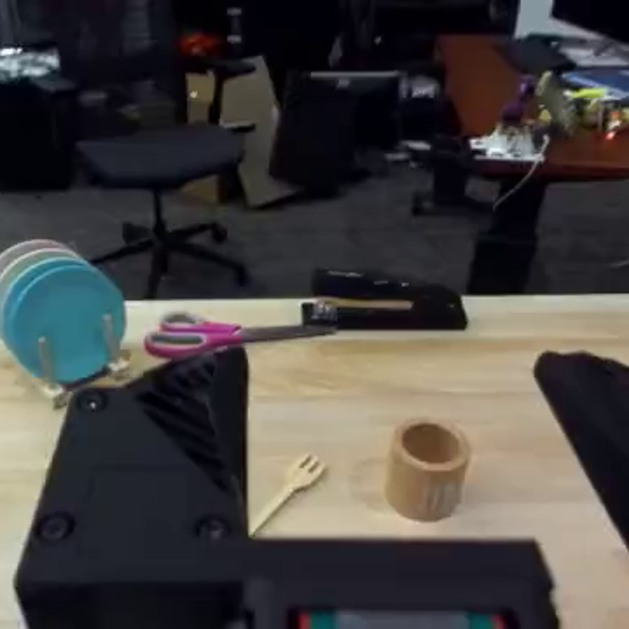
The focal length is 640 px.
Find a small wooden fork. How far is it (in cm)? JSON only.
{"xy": [308, 470], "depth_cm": 54.0}
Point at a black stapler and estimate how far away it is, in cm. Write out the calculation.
Position in the image: (366, 299)
Edge pixels: (317, 298), (462, 307)
Span in pixels = sqrt((462 - 317)**2 + (307 - 298)**2) = 145 px
True span ~ 16.1 cm
Distance = focal length * true span / span in pixels = 640 * 16.1 / 145 = 71.1 cm
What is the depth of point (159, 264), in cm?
241.2
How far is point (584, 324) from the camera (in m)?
0.723
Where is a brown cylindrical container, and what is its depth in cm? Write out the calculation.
Position in the image: (439, 465)
Edge pixels: (414, 517), (437, 424)
Span in pixels = sqrt((437 - 414)**2 + (517 - 424)**2) = 96 px
True span ~ 7.5 cm
Distance = focal length * true span / span in pixels = 640 * 7.5 / 96 = 50.0 cm
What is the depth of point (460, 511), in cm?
50.6
